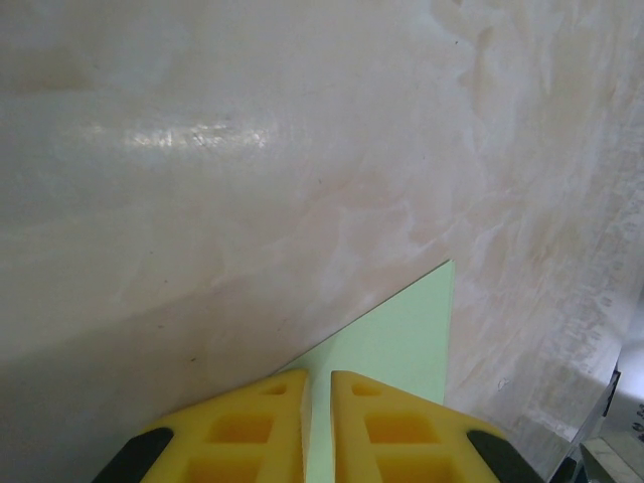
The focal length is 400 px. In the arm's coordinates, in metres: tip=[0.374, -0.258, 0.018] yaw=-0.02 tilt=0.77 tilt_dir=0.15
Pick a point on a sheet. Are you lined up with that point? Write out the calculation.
Sheet: at (404, 337)
Spot straight below the gripper: (311, 383)
Error right in the picture ~ 0.035 m
Error up in the picture ~ -0.001 m
Picture right, in the arm's axes = (cos(yaw), sin(yaw)) = (cos(-0.02), sin(-0.02)) = (1.000, -0.020)
Picture up, in the arm's axes = (-sin(yaw), cos(yaw)) = (0.020, 1.000)
Move = error right * picture right + error up * picture up = 0.035 * (1.000, -0.020) + (-0.001) * (0.020, 1.000) = (0.035, -0.002) m
New position = tip + move = (0.374, -0.258) + (0.035, -0.002) = (0.409, -0.260) m
Distance to move = sqrt(0.035**2 + (-0.002)**2) = 0.035 m
Lined up (within 0.02 m)? 0.035 >= 0.02, so no
